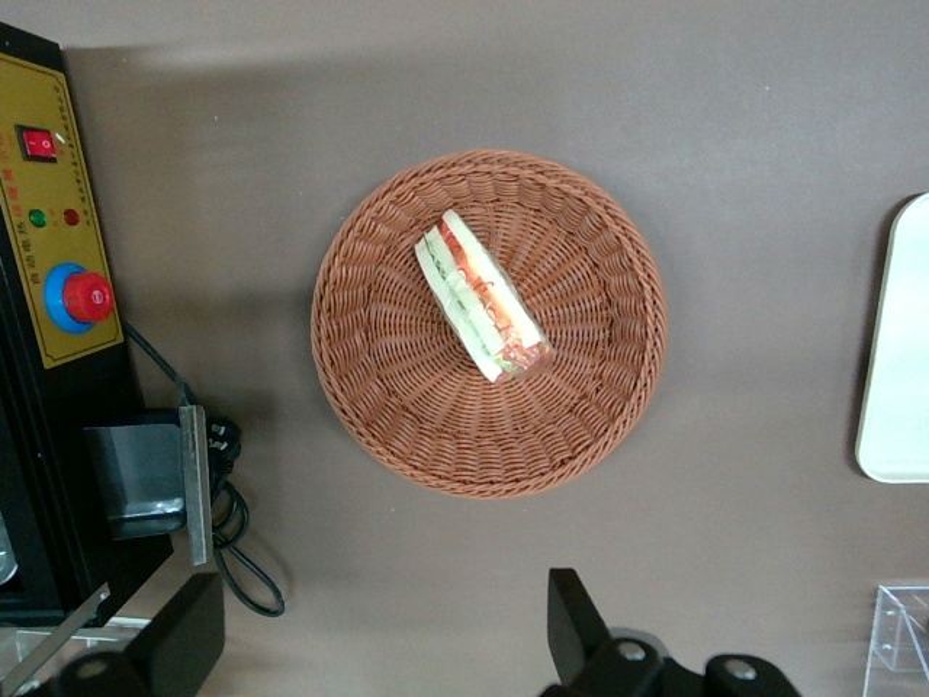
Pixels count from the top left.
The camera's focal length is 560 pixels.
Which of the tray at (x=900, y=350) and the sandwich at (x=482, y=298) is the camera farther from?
tray
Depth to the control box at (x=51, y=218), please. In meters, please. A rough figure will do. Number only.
0.45
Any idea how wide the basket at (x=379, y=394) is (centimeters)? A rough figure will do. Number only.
29
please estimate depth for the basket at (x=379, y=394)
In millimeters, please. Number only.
520
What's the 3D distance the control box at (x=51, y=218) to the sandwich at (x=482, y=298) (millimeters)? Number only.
352
